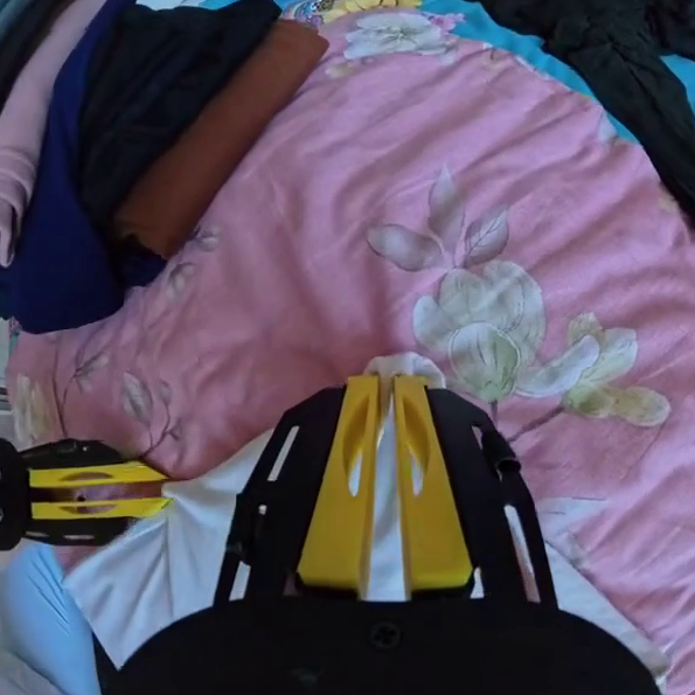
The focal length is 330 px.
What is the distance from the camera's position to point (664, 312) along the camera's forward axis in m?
0.135

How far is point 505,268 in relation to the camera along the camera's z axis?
168mm

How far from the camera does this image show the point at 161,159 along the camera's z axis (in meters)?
0.211

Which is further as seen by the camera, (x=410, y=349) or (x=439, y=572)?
(x=410, y=349)

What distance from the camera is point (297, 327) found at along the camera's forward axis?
200mm

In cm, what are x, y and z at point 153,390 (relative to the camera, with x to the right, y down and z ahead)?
(-14.9, 3.0, 22.9)

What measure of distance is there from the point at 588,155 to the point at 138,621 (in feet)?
1.687

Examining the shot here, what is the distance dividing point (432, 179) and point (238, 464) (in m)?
0.213

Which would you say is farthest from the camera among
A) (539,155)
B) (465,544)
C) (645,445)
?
(539,155)

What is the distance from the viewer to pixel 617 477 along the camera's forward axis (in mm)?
123

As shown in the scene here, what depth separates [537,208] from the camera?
0.171 m

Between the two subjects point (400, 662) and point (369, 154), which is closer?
point (400, 662)

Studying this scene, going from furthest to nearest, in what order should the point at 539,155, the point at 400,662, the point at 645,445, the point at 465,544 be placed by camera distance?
the point at 539,155 → the point at 645,445 → the point at 465,544 → the point at 400,662

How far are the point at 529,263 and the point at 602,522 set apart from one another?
14.9 centimetres

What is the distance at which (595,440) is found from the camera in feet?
0.436

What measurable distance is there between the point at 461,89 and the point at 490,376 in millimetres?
225

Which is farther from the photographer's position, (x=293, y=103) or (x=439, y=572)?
(x=293, y=103)

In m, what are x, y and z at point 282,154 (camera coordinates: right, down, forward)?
(-0.053, -0.148, 0.231)

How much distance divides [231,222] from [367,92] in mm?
151

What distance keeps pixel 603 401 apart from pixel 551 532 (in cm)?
7.4

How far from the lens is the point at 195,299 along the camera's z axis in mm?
231

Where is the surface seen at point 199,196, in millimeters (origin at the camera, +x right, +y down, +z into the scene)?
(-116, -117, 231)

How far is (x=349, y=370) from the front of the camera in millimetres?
186
